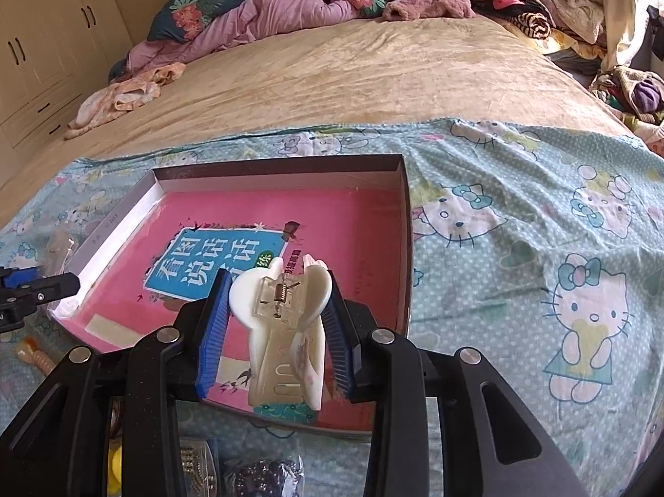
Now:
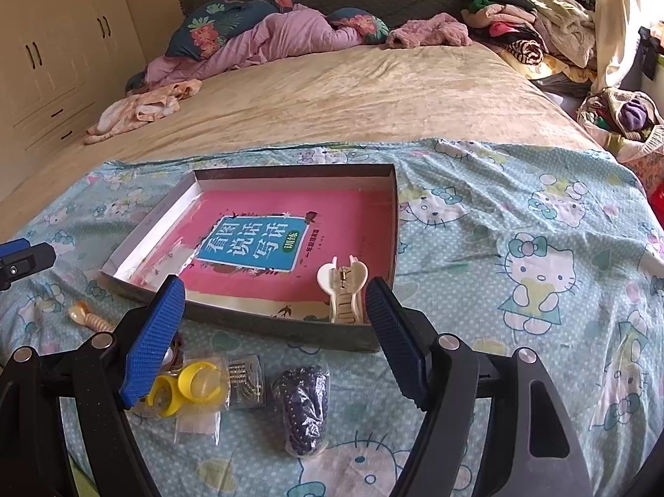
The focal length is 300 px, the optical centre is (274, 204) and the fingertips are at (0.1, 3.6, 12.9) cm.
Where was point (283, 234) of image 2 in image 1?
[251, 257]
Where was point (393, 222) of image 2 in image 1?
[403, 237]
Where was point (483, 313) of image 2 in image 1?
[524, 380]
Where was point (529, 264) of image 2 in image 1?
[580, 298]
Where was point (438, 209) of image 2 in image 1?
[463, 216]
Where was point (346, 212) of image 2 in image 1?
[338, 223]
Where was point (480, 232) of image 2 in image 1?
[521, 252]
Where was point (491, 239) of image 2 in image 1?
[536, 264]
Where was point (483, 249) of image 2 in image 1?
[526, 280]
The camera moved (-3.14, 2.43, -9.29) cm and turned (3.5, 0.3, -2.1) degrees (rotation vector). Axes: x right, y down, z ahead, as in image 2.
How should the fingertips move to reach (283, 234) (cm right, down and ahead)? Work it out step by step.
Match in image 1: (251, 257)
Lens distortion: small
Without the rotation = (251, 257) rotated by (-3.5, -0.3, 2.1) degrees = (247, 275)
Parallax in y = 275 - 234 = 41 px
Pixels from centre = 275 - 204 = 71 px
Depth = (focal length · move down - pixels from centre · move ahead) / parallax = (300 · 2.43 - 71 · (-9.29)) / 41 = (729 - (-659.59)) / 41 = 1388.59 / 41 = 33.9 cm
Right of the camera = (x - centre x) · depth / focal length = (283 - 274) · 33.9 / 300 = 1.0 cm
Down from the camera = (y - centre y) · depth / focal length = (234 - 204) · 33.9 / 300 = 3.4 cm
Offset = (right, down, depth) - fingertips = (1.0, 3.4, 33.9) - (0.1, 3.6, 12.9) = (0.9, -0.2, 21.0) cm
Would closing now pinch that exact spot? no
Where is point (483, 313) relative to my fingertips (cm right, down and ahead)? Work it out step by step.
Match in image 1: (524, 380)
Lens distortion: too large to triangulate
Depth by eye ≈ 19.2 cm
Right of the camera ≈ 17.4 cm
Down from the camera ≈ 9.1 cm
Offset = (right, down, depth) - fingertips = (17.4, 9.1, 19.2) - (0.1, 3.6, 12.9) = (17.3, 5.5, 6.3) cm
Would closing now pinch that exact spot? no
